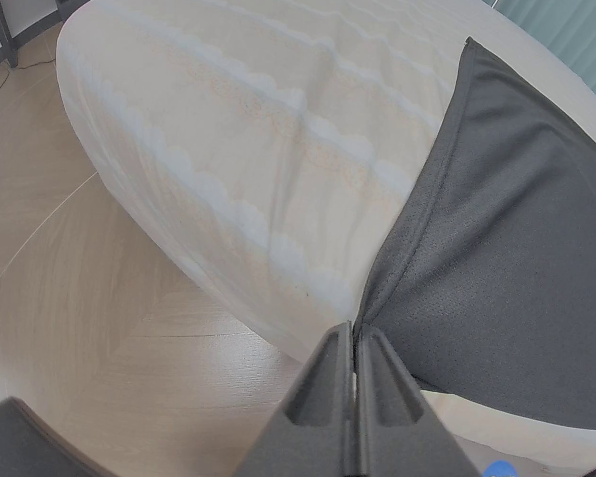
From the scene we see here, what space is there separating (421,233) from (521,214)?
9.9 centimetres

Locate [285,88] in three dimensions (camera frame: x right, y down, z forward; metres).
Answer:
(-0.012, -0.099, 0.150)

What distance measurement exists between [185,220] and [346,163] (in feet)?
0.342

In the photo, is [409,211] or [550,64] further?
[550,64]

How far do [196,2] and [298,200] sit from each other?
0.878ft

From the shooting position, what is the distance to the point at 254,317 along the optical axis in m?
0.214

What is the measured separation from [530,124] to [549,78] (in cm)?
42.2

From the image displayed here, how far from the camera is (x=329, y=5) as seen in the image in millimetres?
225

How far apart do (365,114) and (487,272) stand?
13.2 cm

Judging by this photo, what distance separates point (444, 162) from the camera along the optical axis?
0.139m

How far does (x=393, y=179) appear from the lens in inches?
5.31

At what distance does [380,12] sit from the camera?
0.793ft

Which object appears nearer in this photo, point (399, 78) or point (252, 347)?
point (399, 78)

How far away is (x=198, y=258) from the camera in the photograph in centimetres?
19.4

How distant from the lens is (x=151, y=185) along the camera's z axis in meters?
0.160

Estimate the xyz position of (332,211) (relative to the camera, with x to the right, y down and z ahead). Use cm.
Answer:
(1.8, -1.4, 12.6)

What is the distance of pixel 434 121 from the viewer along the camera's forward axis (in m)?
0.159

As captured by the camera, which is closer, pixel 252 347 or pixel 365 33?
pixel 365 33

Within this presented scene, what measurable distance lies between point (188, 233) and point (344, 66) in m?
0.174

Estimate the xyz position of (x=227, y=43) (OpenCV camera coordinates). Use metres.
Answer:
(-0.066, -0.153, 0.166)

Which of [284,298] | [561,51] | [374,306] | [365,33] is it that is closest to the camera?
[374,306]

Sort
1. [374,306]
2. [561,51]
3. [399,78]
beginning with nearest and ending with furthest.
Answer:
[374,306] < [399,78] < [561,51]

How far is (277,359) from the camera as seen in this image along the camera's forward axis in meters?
0.479
